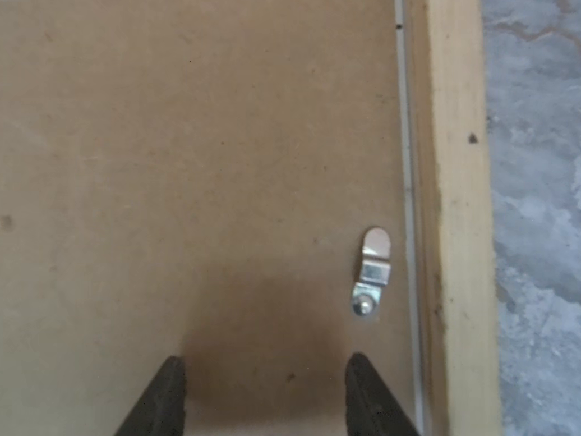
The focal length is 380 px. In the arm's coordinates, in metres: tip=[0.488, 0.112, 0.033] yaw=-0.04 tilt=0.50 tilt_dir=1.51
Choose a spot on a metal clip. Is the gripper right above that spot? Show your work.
Metal clip: at (373, 267)
Spot straight below the gripper: (261, 363)
Gap right in the image ≈ 0.030 m
Gap up in the image ≈ 0.023 m
Image right, in the arm's axes = (cos(yaw), sin(yaw)) = (cos(-0.04), sin(-0.04)) = (0.999, -0.040)
Image up, in the arm's axes = (-sin(yaw), cos(yaw)) = (0.040, 0.999)
Move = gap right × image right + gap up × image up = 0.030 × (0.999, -0.040) + 0.023 × (0.040, 0.999) = (0.031, 0.022) m
Goal = tip + move = (0.488, 0.112) + (0.031, 0.022) = (0.519, 0.134) m
Length of the move = √(0.031² + 0.022²) = 0.038 m
Lined up (within 0.02 m)? 0.038 ≥ 0.02, so no
